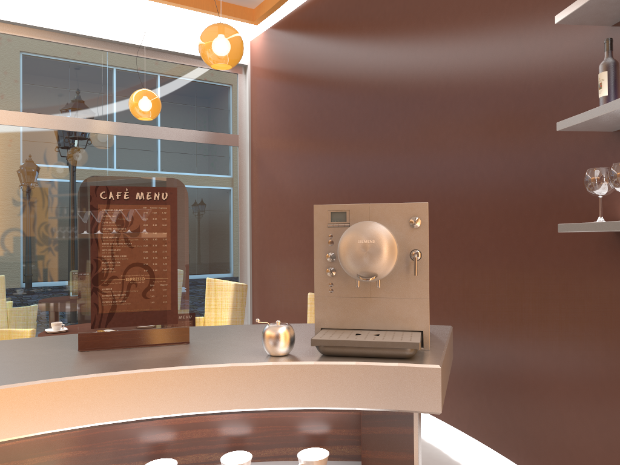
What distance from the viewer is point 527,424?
2873 mm

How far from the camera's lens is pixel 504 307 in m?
3.06

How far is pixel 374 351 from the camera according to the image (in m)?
1.14

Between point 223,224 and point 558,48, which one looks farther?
point 223,224

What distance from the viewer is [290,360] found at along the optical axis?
114 centimetres

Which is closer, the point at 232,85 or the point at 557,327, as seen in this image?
the point at 557,327

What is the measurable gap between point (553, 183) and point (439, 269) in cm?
119

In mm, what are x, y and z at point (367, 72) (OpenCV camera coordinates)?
(492, -1358, 4570)

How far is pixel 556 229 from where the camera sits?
264 centimetres

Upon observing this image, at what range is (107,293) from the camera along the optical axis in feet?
4.24

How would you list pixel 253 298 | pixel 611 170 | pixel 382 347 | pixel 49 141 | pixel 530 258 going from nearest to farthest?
pixel 382 347
pixel 611 170
pixel 530 258
pixel 49 141
pixel 253 298

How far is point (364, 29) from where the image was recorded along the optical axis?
4.62 meters

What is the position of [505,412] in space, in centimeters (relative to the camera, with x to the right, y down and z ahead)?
(111, 102, 306)

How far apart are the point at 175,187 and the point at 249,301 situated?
534 cm

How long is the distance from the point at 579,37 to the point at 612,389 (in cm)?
157

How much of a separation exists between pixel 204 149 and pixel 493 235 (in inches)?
161

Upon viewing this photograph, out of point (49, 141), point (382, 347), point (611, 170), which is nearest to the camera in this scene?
point (382, 347)

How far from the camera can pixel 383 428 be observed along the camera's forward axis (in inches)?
45.8

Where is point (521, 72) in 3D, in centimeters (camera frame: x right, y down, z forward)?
(114, -86, 290)

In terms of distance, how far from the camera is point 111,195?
1.30m

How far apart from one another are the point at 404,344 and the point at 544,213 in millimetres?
1917

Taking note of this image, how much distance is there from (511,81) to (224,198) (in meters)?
4.15

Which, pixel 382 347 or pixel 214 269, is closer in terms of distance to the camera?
pixel 382 347
